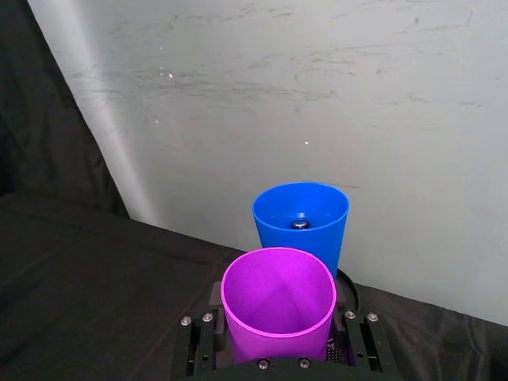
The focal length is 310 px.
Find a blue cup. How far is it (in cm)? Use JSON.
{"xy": [302, 216], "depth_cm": 23.6}
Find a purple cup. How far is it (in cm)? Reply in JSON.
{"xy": [272, 279], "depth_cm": 14.8}
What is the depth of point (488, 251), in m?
0.581
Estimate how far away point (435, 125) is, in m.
0.512
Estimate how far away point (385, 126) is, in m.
0.551
